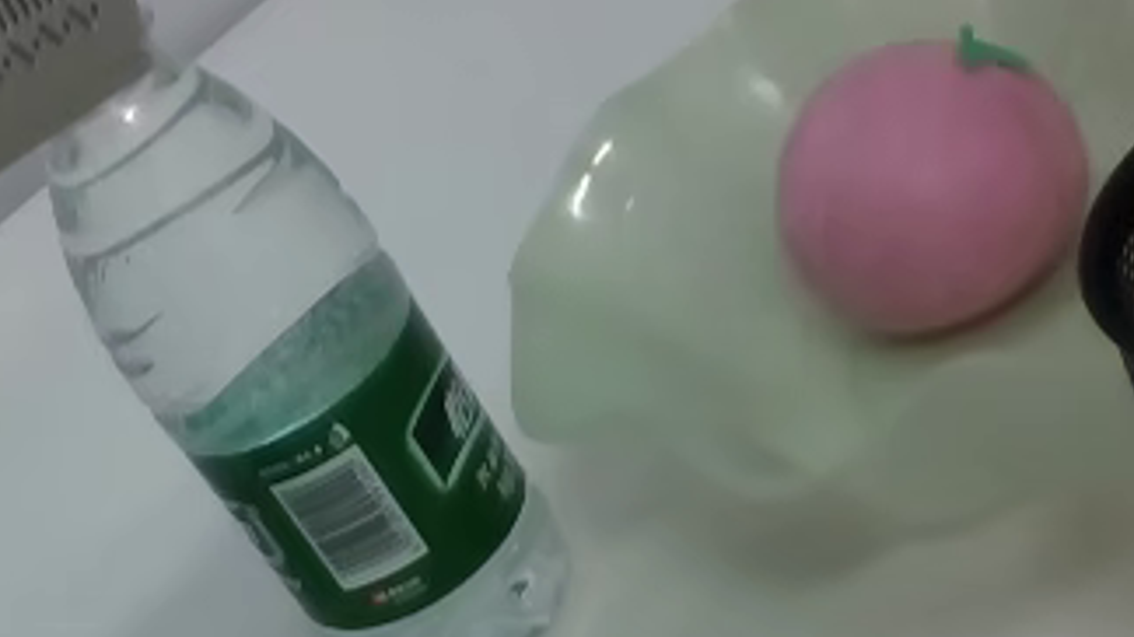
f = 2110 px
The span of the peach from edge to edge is 65 mm.
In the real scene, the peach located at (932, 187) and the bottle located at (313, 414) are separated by 138 mm, point to point.
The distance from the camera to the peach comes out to 443 mm.
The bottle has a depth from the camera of 427 mm.
